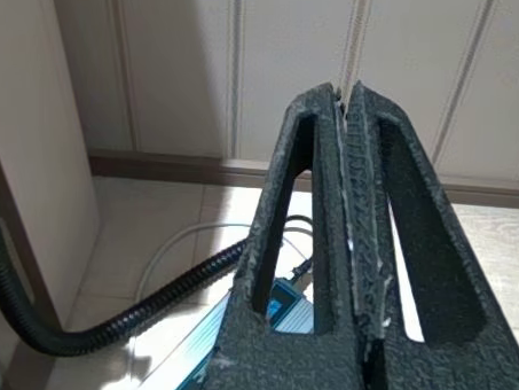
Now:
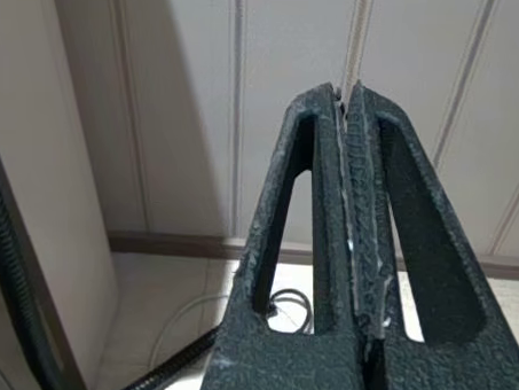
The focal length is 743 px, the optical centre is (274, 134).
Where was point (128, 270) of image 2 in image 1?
[112, 195]
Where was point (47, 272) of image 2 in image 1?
[5, 154]
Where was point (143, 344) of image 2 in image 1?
[128, 277]
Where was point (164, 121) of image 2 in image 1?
[153, 4]
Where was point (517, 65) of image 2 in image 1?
out of view
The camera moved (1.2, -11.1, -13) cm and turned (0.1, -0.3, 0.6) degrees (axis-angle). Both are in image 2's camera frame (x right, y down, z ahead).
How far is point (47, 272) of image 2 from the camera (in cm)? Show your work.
In image 1: (5, 154)
Lens distortion: small
Without the rotation = (5, 154) rotated by (-0.1, 0.3, -0.6) degrees = (10, 158)
Disparity in y = 158 - 272 = -114 px
Pixels from centre = 158 - 134 = 24 px
Depth = (focal length * move down - pixels from centre * move ahead) / disparity = (743 * (-11.1) - 24 * (-13)) / (-114) = (-8247.3 - (-312)) / (-114) = -7935.3 / (-114) = 69.6 cm
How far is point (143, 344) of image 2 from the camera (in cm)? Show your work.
In image 1: (128, 277)
Lens distortion: small
Without the rotation = (128, 277) rotated by (-0.1, 0.3, -0.6) degrees = (133, 280)
Disparity in y = 280 - 344 = -64 px
Pixels from centre = 280 - 134 = 146 px
Depth = (focal length * move down - pixels from centre * move ahead) / disparity = (743 * (-11.1) - 146 * (-13)) / (-64) = (-8247.3 - (-1898)) / (-64) = -6349.3 / (-64) = 99.2 cm
